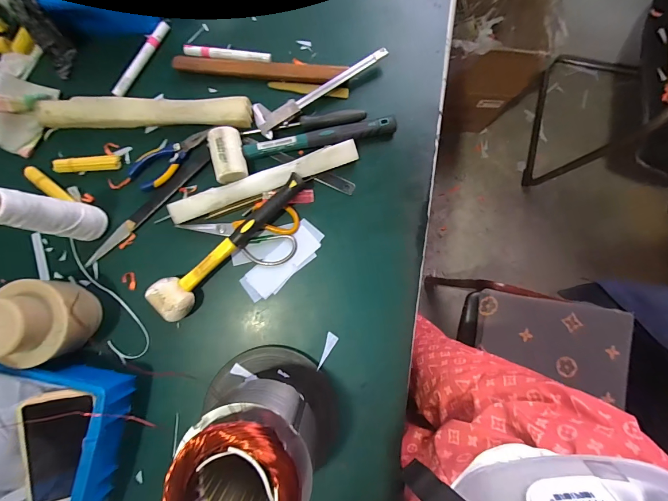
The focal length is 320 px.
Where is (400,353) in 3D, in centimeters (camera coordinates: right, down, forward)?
(10.2, 15.7, 49.5)

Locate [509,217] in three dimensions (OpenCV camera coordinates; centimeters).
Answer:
(69.3, -13.1, 127.5)

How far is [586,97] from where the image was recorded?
128.1 cm

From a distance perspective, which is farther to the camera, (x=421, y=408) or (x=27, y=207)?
(x=421, y=408)

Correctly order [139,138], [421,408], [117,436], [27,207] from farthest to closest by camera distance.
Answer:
[421,408] > [139,138] > [117,436] > [27,207]

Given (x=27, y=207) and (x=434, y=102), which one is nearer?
(x=27, y=207)

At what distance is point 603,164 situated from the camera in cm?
125.0

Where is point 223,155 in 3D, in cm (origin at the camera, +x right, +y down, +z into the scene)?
(-16.3, -13.9, 47.4)

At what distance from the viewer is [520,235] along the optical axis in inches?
49.82

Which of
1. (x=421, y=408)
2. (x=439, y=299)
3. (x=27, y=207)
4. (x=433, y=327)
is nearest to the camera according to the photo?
(x=27, y=207)

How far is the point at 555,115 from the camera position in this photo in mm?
1295

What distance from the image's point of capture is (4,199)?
364 millimetres

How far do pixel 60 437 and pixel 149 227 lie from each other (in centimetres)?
30.9

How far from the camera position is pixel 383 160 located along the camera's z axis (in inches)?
20.46

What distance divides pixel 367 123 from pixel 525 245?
1.043 meters

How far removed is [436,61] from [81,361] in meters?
0.726

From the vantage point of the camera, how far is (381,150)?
1.711 ft

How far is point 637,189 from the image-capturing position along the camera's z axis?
1.247m

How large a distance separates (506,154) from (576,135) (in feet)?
1.032

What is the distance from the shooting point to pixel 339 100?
52.5 centimetres

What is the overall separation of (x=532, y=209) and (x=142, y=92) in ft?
4.335

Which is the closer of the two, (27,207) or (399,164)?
(27,207)

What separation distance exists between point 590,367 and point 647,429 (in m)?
0.179
